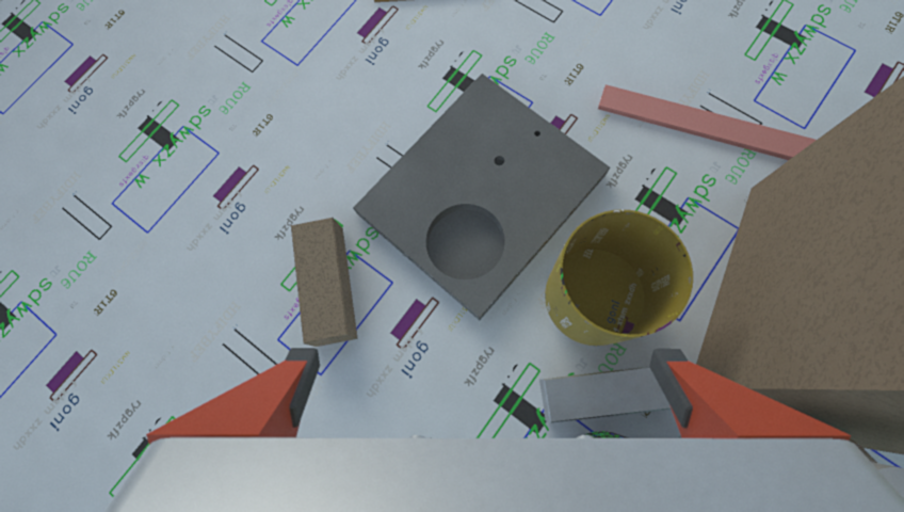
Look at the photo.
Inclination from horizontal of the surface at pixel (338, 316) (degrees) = 2
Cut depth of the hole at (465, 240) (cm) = 1.2
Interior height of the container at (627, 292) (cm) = 6.7
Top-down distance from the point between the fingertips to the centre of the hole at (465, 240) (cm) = 7.8
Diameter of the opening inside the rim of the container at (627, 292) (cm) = 5.9
